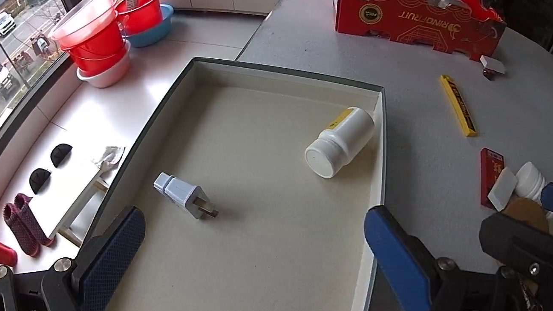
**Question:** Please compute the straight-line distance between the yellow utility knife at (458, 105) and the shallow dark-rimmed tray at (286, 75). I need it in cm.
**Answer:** 21.6 centimetres

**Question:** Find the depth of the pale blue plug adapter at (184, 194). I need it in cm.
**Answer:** 18.0 centimetres

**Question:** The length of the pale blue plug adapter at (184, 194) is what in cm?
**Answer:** 5.6 centimetres

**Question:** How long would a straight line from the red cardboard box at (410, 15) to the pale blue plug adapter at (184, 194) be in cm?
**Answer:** 36.1 centimetres

